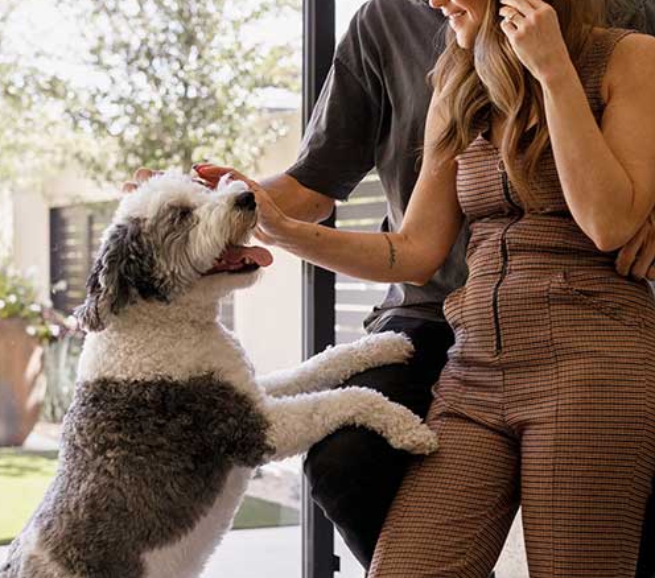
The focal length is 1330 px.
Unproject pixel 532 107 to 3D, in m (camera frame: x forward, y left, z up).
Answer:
(1.77, -0.27, 0.24)

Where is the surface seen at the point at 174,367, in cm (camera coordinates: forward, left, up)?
(199, 23, -12)

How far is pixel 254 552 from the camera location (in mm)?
3649

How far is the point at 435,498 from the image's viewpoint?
1730 millimetres

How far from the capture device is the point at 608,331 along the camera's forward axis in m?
1.72

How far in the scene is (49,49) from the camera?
11.1ft

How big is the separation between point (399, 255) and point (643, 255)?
38cm

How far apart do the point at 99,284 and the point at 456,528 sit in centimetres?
65

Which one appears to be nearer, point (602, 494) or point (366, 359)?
point (602, 494)

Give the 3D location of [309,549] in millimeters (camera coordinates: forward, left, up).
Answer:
(3650, 49, -713)

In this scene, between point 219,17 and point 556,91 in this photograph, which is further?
point 219,17

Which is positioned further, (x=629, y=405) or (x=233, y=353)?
(x=233, y=353)

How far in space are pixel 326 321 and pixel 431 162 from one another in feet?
5.58

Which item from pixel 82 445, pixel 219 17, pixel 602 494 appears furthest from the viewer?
pixel 219 17

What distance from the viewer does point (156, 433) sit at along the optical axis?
1942 mm

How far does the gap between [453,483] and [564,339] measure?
236 mm

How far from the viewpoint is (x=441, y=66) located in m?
1.98

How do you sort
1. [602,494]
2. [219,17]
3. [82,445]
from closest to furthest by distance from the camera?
1. [602,494]
2. [82,445]
3. [219,17]

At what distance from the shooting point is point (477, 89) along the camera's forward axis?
1.89 metres

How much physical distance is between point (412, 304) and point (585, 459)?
0.64 m

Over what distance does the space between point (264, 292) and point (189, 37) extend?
0.71m

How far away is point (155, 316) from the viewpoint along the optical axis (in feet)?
6.58

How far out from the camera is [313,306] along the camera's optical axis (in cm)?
363
